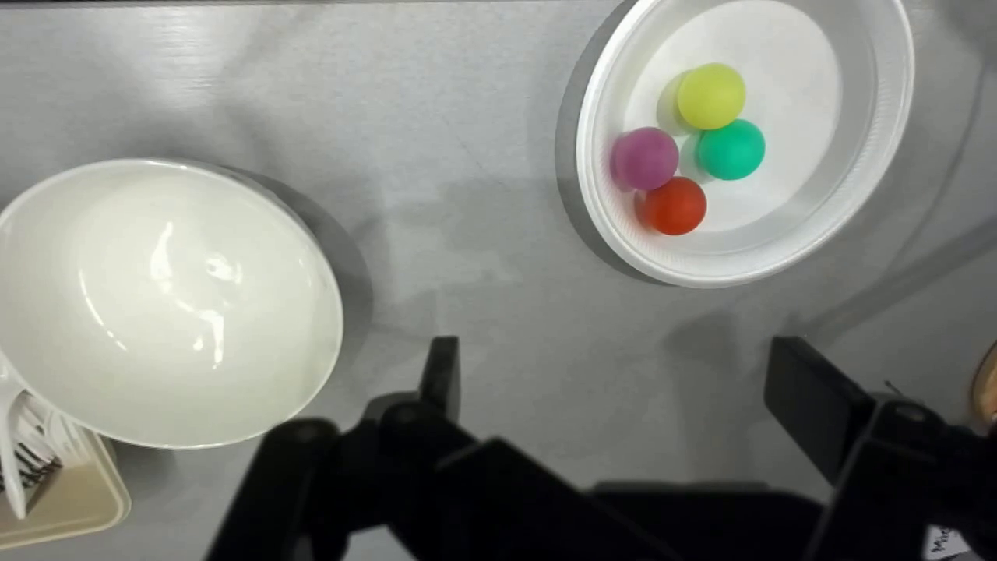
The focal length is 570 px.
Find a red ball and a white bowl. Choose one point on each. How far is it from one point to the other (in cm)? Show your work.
Red ball: at (676, 201), depth ≈ 36.9 cm
White bowl: at (819, 53), depth ≈ 37.1 cm
Gap across the image ≈ 13.4 cm
Depth gap = 37.1 - 36.9 = 0.2 cm
Distance = √(gap across the image² + depth gap²) = √(13.4² + 0.2²) = 13.4 cm
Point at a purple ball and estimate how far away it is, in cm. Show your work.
Position in the image: (645, 150)
Edges: (613, 150), (676, 166)
Size in pixels = √((676 - 613)² + (166 - 150)²) = 65 px
Real size ≈ 4.2 cm
Depth = focal length · real size / size in pixels = 570 · 4.2 / 65 = 36.8 cm
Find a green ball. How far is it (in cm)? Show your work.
Position in the image: (732, 145)
Edges: (723, 128), (741, 177)
Size in pixels = √((741 - 723)² + (177 - 128)²) = 52 px
Real size ≈ 3.4 cm
Depth = focal length · real size / size in pixels = 570 · 3.4 / 52 = 37.3 cm
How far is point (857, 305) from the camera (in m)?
0.475
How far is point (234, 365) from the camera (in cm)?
38.0
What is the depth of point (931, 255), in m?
0.462
